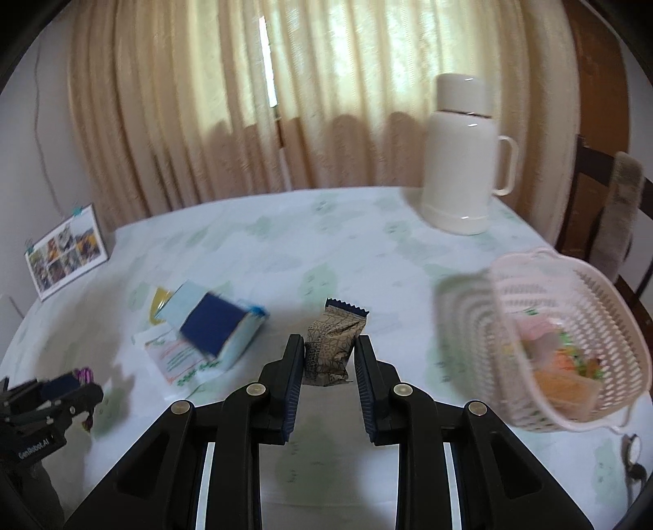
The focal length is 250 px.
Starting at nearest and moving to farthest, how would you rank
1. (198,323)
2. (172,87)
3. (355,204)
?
(198,323), (355,204), (172,87)

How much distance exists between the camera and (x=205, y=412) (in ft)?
0.212

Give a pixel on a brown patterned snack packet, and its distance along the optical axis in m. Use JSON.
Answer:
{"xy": [332, 344], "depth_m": 0.115}

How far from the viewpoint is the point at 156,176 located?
0.806 m

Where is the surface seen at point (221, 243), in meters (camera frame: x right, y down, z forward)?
(-0.173, -0.054, 0.386)

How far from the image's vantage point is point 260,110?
67.9 centimetres

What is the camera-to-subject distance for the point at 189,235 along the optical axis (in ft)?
1.405

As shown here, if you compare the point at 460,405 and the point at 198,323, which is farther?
the point at 198,323

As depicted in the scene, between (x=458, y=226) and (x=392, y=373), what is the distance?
1.056 feet

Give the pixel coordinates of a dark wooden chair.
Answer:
(594,165)

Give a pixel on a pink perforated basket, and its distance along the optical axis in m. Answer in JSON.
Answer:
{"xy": [530, 317], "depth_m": 0.172}

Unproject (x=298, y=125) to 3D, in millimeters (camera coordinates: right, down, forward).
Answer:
(-100, -535, 773)

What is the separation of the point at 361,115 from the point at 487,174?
0.613m

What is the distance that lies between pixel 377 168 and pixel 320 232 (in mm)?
566

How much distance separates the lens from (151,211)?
35.45 inches

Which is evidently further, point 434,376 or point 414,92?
point 414,92

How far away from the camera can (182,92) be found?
0.605 meters

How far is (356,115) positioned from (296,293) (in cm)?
76.5

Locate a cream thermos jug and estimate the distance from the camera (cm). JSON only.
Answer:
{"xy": [463, 162], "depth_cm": 28.5}

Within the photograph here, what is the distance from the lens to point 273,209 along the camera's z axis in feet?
1.473

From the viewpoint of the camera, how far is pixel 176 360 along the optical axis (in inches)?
7.18
